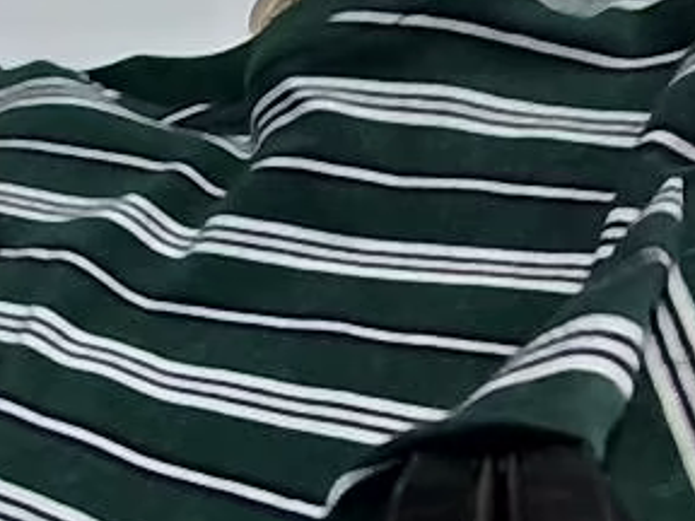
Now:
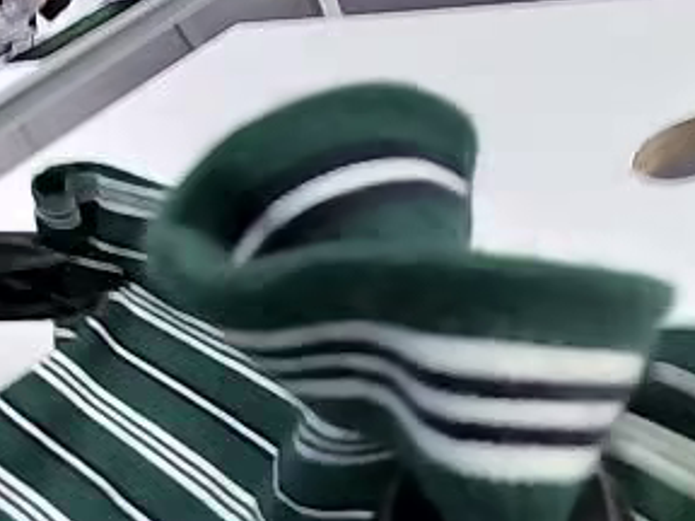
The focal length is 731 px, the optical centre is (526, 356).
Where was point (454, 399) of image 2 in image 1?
moved
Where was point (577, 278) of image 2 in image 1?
moved
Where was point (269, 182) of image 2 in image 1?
moved
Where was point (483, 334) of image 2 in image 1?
moved
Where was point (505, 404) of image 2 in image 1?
moved
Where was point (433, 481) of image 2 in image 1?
on the gripper
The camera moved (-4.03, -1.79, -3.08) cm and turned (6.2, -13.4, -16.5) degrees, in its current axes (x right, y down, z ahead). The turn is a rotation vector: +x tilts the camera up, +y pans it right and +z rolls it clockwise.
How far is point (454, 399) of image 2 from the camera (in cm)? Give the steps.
Same point in image 1: it moved, so can't triangulate
Depth by eye ≈ 6.3 cm
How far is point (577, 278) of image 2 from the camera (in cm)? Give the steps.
Same point in image 1: it moved, so can't triangulate
Depth by eye ≈ 6.0 cm
